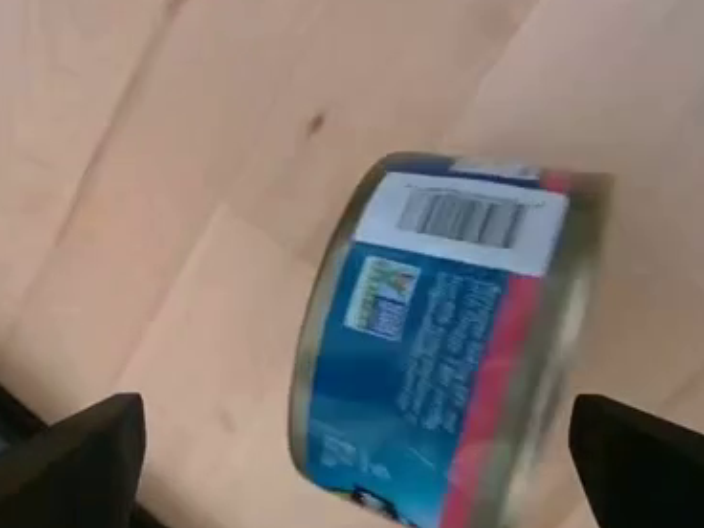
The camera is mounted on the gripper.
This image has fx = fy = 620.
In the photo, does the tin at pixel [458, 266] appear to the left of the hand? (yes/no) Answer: No
